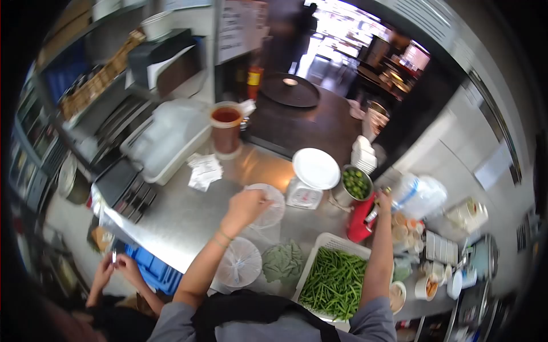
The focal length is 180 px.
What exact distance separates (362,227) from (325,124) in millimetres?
561

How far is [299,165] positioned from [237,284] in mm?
402

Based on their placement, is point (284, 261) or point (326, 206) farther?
point (326, 206)

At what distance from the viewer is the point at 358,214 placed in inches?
25.63

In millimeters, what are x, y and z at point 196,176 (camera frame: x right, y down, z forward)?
(-317, 10, 616)

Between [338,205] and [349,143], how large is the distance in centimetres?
34.6

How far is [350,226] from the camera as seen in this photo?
2.127ft

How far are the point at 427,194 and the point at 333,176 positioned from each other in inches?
17.39

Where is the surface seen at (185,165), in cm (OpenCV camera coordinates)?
(-37.3, -3.4, 62.3)

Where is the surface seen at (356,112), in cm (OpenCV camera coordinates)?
(51.9, -41.6, 105.2)

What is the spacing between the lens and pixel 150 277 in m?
0.668

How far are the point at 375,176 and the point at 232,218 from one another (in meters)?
0.605

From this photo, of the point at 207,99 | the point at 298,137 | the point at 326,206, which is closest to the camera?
the point at 207,99

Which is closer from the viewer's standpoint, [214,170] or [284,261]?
[284,261]

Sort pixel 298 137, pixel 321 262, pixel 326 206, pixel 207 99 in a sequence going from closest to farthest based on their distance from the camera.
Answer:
pixel 321 262
pixel 207 99
pixel 326 206
pixel 298 137

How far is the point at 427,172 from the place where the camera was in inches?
20.57

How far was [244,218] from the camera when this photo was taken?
34.3cm

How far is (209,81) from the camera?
576 mm

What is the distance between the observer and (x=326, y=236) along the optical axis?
20.84 inches

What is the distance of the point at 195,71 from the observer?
20.04 inches

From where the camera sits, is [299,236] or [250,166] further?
[250,166]

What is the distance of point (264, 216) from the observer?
521mm

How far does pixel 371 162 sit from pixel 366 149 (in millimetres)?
100
